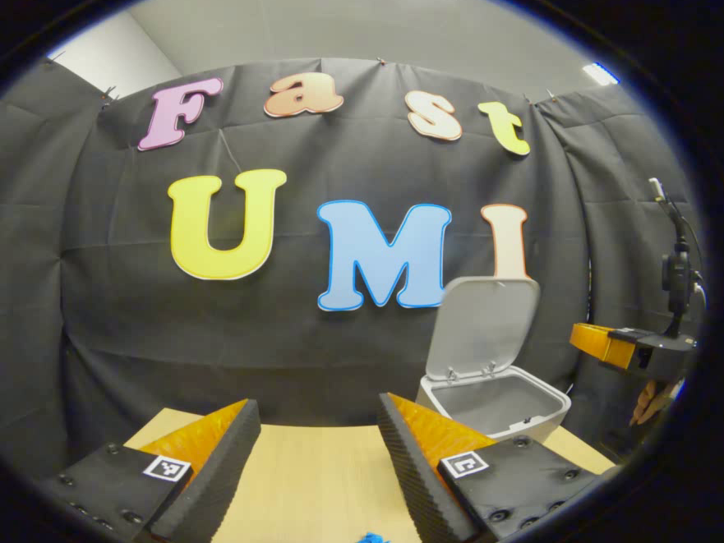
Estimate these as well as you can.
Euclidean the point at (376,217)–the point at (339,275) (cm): 22.5
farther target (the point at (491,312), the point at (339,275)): point at (339,275)
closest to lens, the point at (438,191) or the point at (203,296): point at (203,296)
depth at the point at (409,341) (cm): 77.4
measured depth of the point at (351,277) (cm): 74.3
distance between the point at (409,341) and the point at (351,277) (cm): 28.7
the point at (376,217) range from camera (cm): 76.6
